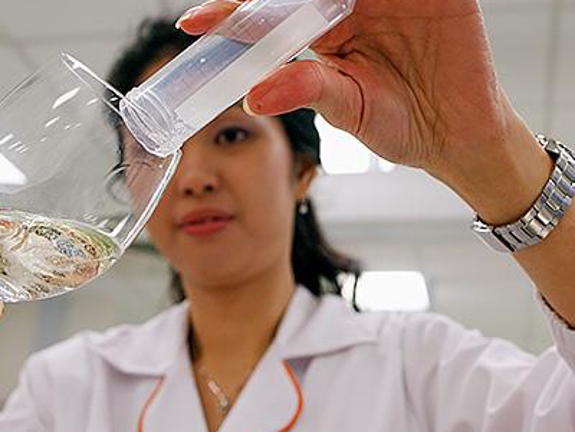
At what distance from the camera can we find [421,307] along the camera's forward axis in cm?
698

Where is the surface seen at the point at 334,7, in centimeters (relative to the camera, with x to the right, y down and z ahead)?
(4, -18, 75)

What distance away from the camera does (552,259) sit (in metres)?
0.88

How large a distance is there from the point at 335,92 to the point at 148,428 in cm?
69

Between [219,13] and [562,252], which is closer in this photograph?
[219,13]

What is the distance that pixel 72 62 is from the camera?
0.70 metres

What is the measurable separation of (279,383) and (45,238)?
699 mm

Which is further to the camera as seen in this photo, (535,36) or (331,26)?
(535,36)

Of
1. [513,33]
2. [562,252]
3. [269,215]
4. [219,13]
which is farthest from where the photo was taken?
[513,33]

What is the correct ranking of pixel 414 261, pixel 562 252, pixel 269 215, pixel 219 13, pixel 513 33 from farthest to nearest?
pixel 414 261 > pixel 513 33 > pixel 269 215 > pixel 562 252 > pixel 219 13

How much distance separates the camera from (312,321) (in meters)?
1.42

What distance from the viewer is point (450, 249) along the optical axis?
5.79 meters

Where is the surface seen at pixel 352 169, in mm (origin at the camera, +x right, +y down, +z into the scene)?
(349, -252, 4779)

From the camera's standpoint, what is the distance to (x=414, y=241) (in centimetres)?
560

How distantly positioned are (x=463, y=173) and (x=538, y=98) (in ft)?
10.5

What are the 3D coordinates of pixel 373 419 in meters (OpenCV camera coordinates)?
(0.12, 0.28, 1.24)

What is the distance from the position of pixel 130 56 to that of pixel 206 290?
44cm

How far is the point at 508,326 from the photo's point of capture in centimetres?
719

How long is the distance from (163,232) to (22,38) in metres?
2.41

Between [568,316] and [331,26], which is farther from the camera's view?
[568,316]

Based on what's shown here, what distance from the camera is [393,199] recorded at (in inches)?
204

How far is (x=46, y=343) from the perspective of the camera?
7252mm

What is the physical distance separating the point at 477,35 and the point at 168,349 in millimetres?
814
